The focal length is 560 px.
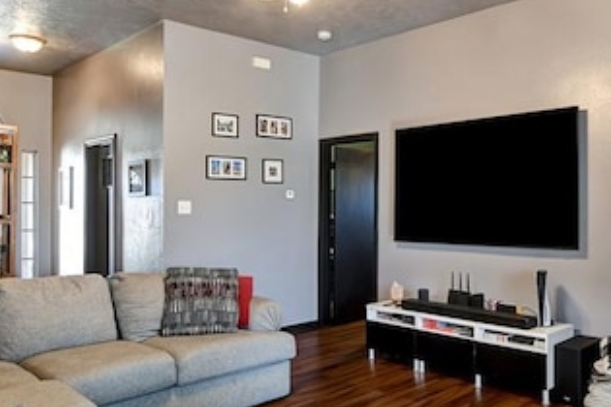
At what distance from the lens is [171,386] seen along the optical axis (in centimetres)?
319

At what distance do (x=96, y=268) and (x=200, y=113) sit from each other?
248 cm

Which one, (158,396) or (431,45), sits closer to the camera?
(158,396)

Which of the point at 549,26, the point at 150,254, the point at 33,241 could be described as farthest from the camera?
the point at 33,241

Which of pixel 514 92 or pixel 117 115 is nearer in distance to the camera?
pixel 514 92

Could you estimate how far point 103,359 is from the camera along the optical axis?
306 centimetres

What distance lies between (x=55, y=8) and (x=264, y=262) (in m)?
2.68

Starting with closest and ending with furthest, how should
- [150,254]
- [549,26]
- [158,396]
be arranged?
[158,396], [549,26], [150,254]

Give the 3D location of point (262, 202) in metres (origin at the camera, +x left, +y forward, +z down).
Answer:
(0.36, 5.53, -0.01)

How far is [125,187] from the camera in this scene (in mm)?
5722

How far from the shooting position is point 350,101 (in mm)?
5458

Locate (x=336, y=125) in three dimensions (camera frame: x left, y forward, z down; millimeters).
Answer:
(-343, 5618, -781)

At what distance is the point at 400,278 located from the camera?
4939 mm

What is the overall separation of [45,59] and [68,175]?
1.29m

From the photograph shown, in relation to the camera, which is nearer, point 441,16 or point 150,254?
point 441,16

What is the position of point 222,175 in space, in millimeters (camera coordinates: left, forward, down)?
(694, 5294, -253)

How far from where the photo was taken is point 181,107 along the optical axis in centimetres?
507

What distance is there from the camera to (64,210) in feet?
23.7

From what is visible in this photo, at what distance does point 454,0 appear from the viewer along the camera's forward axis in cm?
406

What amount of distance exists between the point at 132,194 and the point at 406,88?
268cm

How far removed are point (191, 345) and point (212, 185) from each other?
2172 mm

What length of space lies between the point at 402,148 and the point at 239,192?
1.59 m

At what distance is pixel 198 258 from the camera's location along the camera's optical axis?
204 inches
